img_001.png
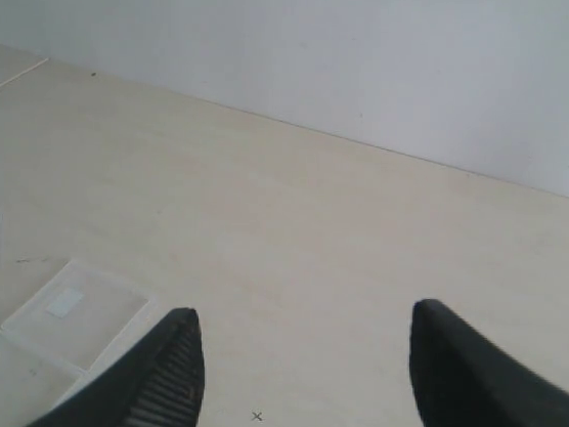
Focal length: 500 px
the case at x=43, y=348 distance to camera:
48.5 centimetres
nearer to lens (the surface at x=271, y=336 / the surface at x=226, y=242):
The surface at x=271, y=336
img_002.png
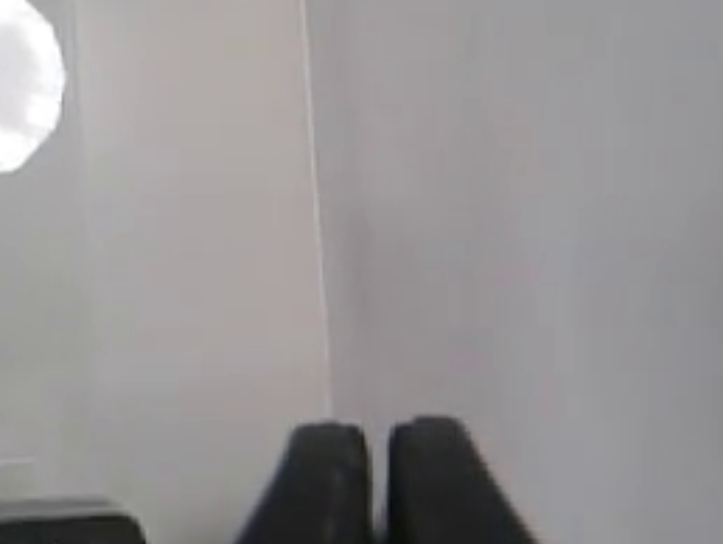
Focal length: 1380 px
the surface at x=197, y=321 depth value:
216.7 centimetres
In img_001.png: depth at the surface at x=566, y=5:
45.7 centimetres
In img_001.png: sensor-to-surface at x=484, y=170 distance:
62.9 centimetres
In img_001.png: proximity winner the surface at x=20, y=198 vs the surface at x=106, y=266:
The surface at x=106, y=266
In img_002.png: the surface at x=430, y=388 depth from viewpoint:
180.2 centimetres
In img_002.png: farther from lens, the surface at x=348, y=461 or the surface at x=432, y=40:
The surface at x=432, y=40
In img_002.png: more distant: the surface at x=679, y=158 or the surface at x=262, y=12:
The surface at x=262, y=12
